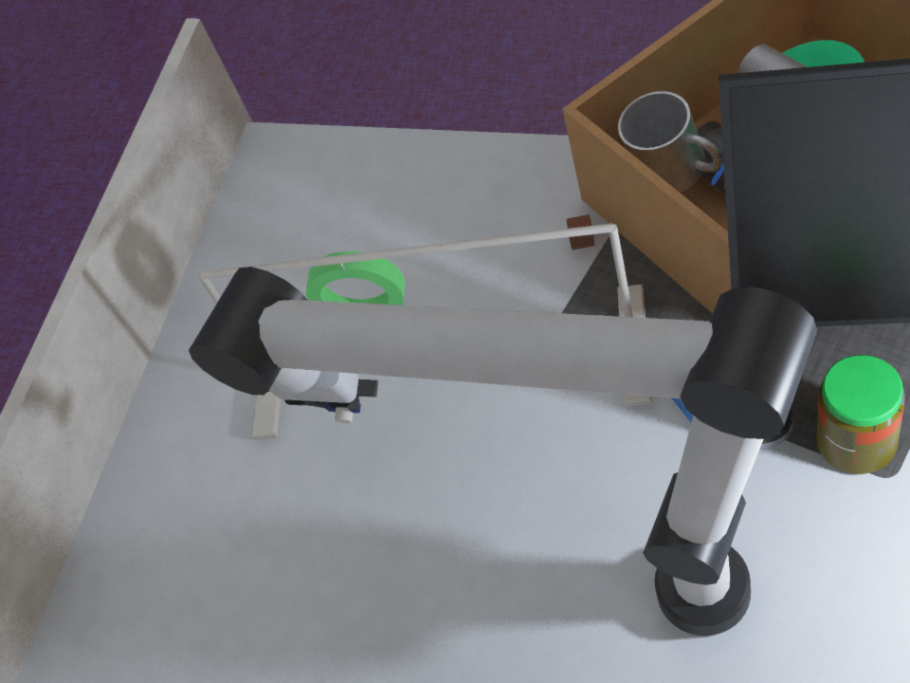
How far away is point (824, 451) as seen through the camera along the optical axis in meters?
1.33

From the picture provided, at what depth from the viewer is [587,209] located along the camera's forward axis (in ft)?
5.23

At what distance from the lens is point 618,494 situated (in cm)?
137.7

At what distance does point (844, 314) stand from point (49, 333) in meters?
0.87

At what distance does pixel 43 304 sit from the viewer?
2545mm

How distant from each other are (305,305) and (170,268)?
69.8 cm

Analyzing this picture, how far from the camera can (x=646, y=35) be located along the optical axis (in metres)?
2.58

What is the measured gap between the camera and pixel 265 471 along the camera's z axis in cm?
149.0

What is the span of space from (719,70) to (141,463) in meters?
0.87

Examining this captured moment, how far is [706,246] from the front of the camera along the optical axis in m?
1.36

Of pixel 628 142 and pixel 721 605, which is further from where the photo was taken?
pixel 628 142

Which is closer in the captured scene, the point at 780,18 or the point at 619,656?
the point at 619,656

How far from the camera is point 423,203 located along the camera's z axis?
5.440 ft

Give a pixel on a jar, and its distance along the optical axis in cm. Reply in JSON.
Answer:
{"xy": [860, 414], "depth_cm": 123.7}

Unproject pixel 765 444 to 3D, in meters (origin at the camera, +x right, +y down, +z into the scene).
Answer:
(0.334, 0.111, 1.356)

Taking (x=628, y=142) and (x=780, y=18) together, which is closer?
(x=628, y=142)

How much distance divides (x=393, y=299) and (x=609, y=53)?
1.35 metres

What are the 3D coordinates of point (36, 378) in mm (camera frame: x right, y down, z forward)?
(-465, 41, 1400)

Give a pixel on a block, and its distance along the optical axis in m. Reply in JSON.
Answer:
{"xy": [581, 240], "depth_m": 1.549}
